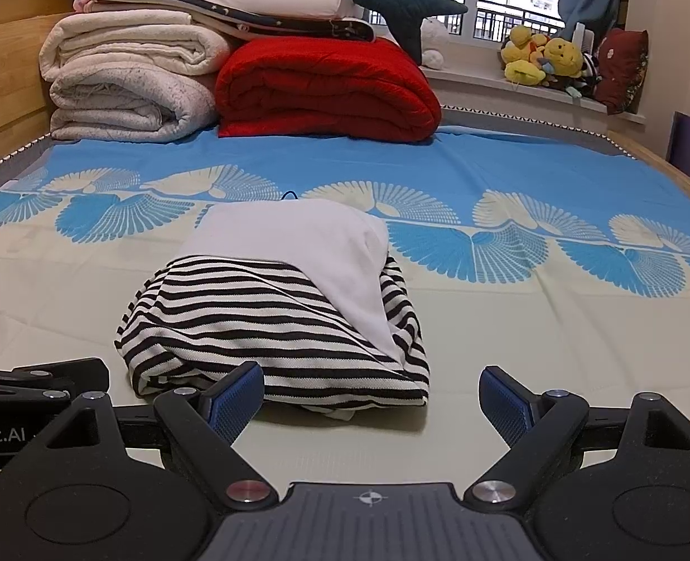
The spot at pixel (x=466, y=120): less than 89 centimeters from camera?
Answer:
no
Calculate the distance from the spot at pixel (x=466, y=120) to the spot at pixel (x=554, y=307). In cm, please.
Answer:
Estimated: 97.9 centimeters.
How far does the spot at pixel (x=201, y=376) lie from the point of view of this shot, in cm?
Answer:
The spot at pixel (x=201, y=376) sits about 33.2 centimeters away.
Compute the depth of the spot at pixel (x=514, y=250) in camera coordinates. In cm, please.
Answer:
Somewhere near 60.0 centimeters.
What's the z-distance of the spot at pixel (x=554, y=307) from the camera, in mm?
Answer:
Somewhere near 482 millimeters.
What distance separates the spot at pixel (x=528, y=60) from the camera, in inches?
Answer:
It's 54.6 inches away.
